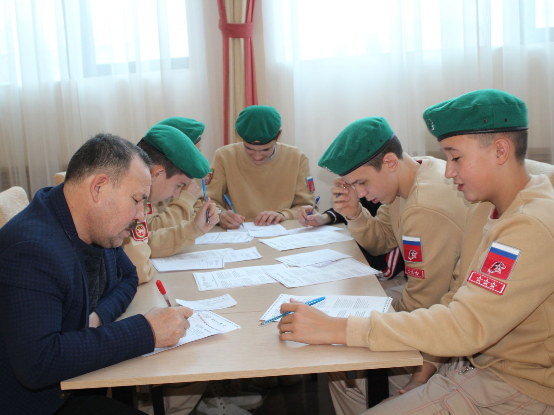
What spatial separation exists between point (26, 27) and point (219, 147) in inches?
68.9

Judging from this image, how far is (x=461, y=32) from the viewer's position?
132 inches

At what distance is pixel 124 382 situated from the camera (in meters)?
1.10

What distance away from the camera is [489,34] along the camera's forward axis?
3288mm

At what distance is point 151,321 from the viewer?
1.23 meters

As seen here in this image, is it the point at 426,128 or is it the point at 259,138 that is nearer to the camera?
the point at 259,138

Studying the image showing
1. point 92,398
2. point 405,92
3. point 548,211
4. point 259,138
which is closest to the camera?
point 548,211

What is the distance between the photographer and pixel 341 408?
1.79 metres

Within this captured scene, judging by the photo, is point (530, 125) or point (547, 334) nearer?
point (547, 334)

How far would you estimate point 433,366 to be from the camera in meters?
1.57

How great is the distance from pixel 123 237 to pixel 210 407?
1.26 m

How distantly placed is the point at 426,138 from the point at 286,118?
1.02 metres

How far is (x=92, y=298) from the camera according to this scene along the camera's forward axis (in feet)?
4.75

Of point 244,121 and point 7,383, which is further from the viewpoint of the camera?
point 244,121

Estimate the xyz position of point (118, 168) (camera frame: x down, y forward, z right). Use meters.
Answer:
(-0.10, 1.27, -0.41)

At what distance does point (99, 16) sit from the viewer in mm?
3710

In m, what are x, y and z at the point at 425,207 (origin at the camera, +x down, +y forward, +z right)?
(0.00, 1.71, 0.52)

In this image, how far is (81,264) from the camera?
128 centimetres

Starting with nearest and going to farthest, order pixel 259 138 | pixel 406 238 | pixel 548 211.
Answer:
pixel 548 211, pixel 406 238, pixel 259 138

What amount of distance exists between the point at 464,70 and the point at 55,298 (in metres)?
3.10

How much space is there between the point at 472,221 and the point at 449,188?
26 centimetres

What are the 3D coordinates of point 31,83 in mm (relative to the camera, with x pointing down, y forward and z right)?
(-977, 3845, -1934)

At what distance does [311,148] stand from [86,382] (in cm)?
279
